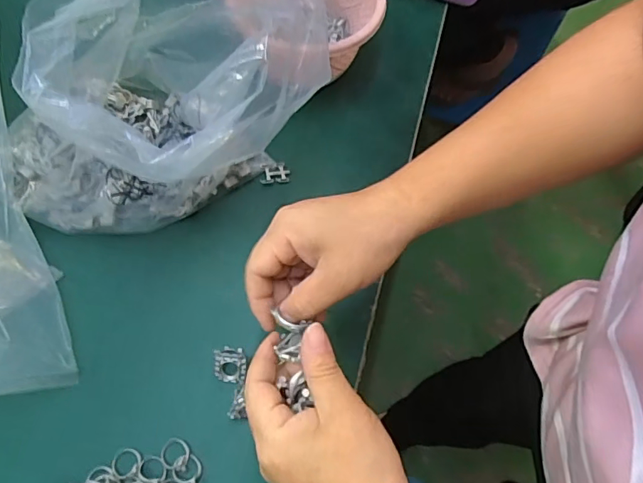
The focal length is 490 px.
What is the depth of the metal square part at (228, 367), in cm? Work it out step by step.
Edges: (230, 347), (230, 383)
True size ~ 3.0 cm
Size in pixels = 383 - 347 = 36 px
Distance from the camera = focal length * true size / size in pixels = 490 * 3.0 / 36 = 40.8 cm
